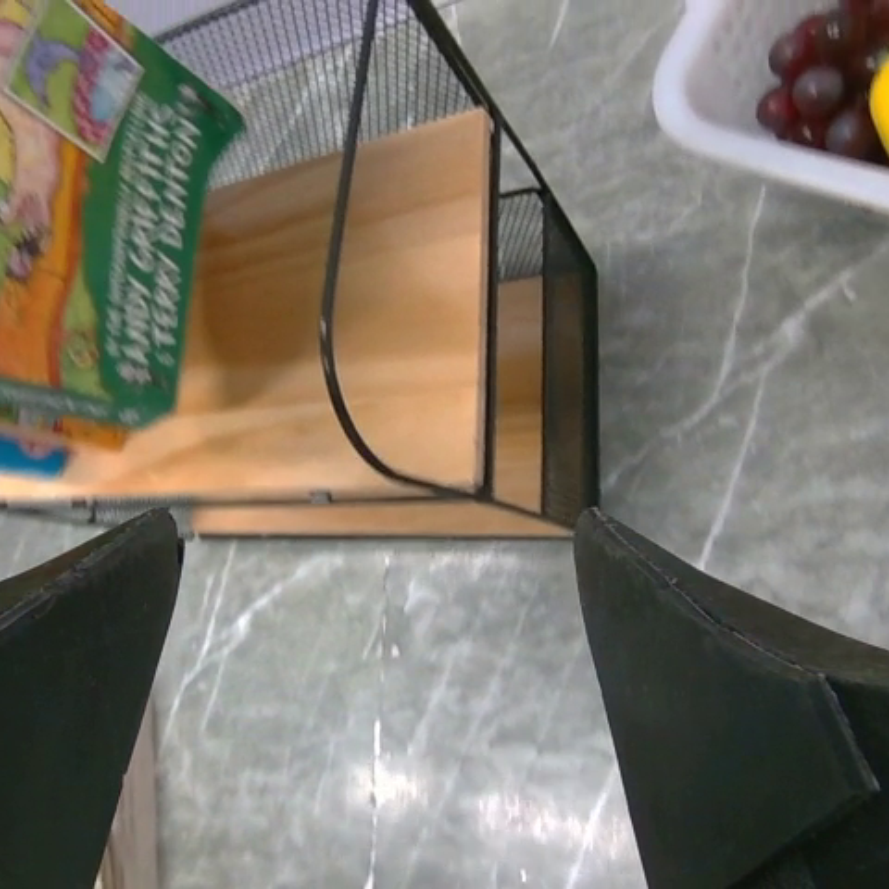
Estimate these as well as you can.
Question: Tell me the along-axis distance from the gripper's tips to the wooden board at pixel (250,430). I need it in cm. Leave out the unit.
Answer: 12.0

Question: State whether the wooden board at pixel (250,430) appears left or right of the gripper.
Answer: left

